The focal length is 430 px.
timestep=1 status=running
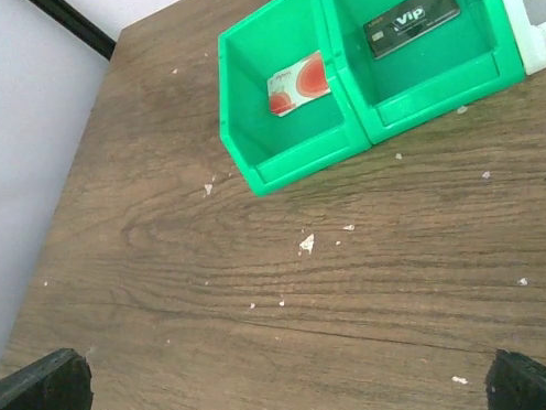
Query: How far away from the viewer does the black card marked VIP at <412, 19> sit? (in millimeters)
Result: 419
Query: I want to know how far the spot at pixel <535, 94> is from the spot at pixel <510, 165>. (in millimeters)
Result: 62
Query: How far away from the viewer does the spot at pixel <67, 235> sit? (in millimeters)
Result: 652
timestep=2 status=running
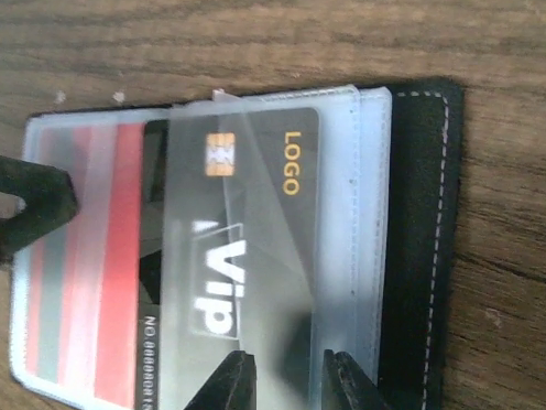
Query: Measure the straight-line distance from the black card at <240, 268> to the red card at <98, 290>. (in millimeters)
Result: 53
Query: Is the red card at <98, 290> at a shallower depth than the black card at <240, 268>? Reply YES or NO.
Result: NO
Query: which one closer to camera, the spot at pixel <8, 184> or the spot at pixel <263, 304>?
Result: spot at pixel <263, 304>
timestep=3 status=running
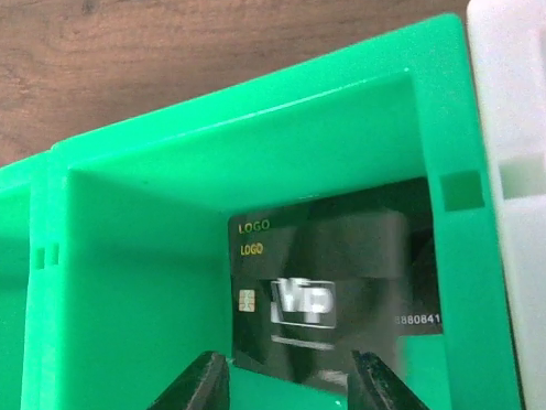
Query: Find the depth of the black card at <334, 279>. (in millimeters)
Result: 158
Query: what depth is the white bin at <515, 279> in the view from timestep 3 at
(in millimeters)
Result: 68
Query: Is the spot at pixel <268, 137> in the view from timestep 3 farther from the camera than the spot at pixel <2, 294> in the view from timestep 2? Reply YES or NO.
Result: NO
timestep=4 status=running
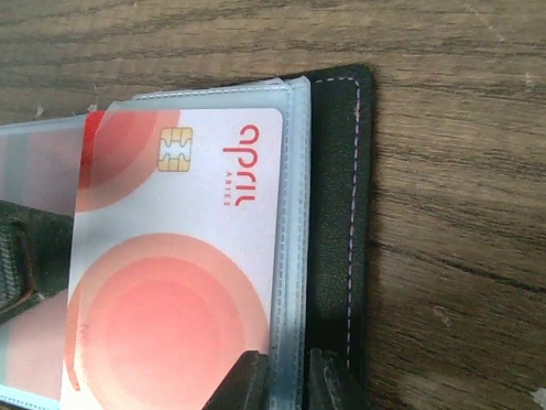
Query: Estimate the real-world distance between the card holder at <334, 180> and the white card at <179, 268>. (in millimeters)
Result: 42
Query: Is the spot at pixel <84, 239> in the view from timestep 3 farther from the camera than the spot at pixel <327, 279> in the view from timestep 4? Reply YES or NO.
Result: YES
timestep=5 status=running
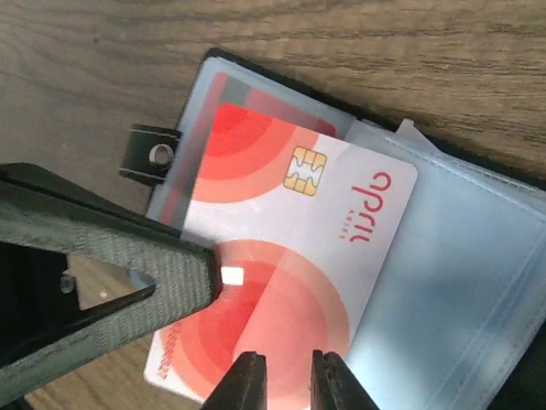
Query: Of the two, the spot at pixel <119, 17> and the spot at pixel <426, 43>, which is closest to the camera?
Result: spot at pixel <426, 43>
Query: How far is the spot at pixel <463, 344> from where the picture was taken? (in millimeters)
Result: 100
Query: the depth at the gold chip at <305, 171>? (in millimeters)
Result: 111
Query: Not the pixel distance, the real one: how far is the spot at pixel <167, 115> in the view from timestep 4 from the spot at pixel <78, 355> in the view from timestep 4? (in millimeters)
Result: 66
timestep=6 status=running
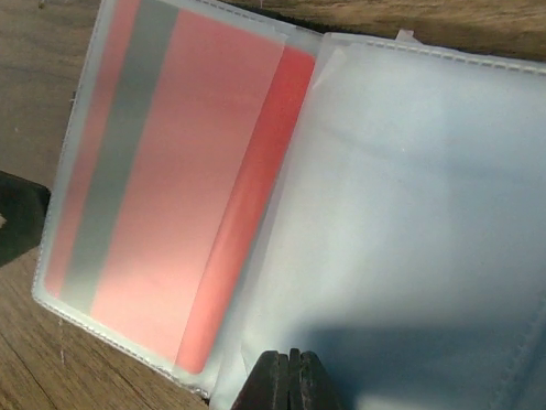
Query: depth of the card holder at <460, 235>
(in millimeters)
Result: 71
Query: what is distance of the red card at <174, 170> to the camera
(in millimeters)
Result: 112
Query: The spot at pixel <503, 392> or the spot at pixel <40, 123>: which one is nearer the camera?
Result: spot at pixel <503, 392>
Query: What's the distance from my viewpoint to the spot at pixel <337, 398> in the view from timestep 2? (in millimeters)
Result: 76
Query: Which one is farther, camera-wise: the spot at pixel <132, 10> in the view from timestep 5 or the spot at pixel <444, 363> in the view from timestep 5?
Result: spot at pixel <132, 10> in the view from timestep 5
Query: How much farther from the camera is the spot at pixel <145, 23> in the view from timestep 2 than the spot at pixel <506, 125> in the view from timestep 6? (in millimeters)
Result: 81
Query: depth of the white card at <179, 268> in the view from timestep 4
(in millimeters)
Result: 103
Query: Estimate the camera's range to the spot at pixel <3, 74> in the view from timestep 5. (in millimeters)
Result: 312
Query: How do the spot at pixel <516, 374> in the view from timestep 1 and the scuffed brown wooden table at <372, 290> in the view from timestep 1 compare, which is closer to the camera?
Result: spot at pixel <516, 374> in the view from timestep 1
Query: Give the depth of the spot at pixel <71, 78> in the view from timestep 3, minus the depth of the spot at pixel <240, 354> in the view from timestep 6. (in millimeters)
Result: 175
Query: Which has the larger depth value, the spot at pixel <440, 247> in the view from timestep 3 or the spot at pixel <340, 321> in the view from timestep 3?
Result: spot at pixel <340, 321> in the view from timestep 3
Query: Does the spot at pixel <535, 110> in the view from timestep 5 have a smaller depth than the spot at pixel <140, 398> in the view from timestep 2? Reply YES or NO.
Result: YES
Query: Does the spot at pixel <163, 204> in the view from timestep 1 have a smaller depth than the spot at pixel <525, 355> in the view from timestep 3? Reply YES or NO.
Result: NO
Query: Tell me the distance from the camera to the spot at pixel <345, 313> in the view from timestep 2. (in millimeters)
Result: 97
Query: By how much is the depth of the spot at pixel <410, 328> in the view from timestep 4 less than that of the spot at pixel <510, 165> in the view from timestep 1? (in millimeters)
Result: 224
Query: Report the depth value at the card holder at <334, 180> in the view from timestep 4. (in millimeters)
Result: 100
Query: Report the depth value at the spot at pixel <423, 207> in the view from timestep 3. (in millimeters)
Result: 147
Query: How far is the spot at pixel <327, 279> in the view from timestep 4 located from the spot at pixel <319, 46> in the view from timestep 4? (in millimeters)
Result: 60
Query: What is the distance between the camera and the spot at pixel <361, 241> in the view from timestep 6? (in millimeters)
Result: 82
